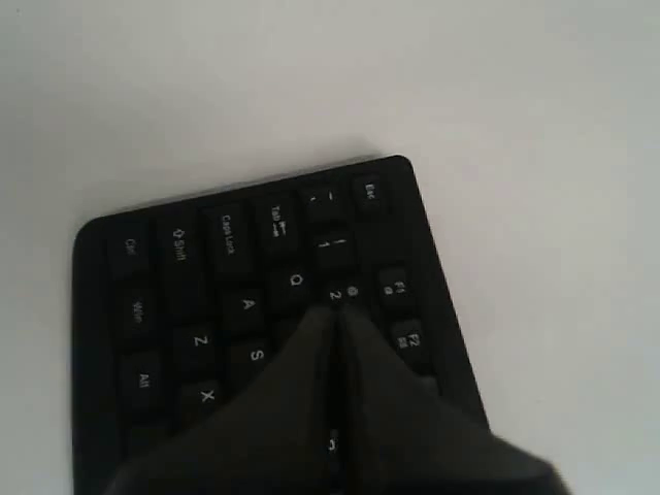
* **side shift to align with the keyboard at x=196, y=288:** Left: 4.9 cm.
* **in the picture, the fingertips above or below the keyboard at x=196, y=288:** Below.
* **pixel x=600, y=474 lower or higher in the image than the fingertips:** Lower.
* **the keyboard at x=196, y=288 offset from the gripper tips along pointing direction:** 6.7 cm.
